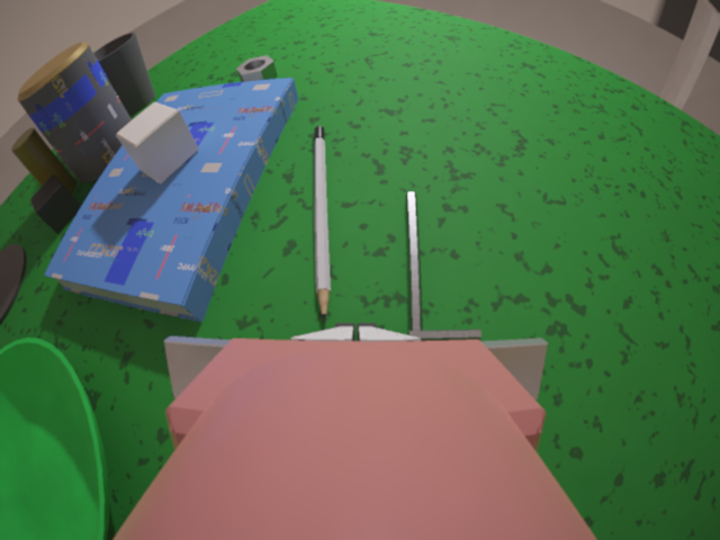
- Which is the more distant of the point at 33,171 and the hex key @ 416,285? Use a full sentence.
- Ranking the point at 33,171 and the hex key @ 416,285 by depth, the farther comes out as the point at 33,171.
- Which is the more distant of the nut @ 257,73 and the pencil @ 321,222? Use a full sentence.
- Ranking the nut @ 257,73 and the pencil @ 321,222 by depth, the farther comes out as the nut.
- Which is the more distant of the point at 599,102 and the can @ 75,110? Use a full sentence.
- Ranking the point at 599,102 and the can @ 75,110 by depth, the farther comes out as the point at 599,102.
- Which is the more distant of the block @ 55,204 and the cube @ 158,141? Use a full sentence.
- Ranking the block @ 55,204 and the cube @ 158,141 by depth, the farther comes out as the block.
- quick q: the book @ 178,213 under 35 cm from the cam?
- Yes.
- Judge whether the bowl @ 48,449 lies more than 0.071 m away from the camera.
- Yes.
